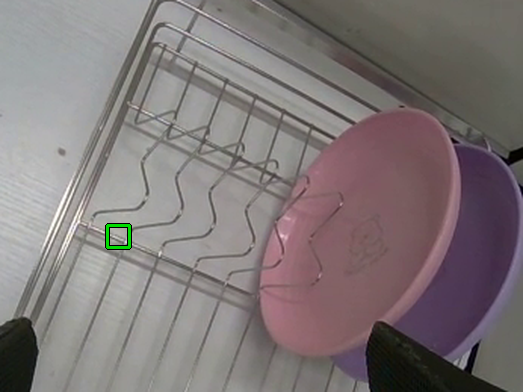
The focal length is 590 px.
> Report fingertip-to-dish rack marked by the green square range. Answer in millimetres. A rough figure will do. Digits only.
342
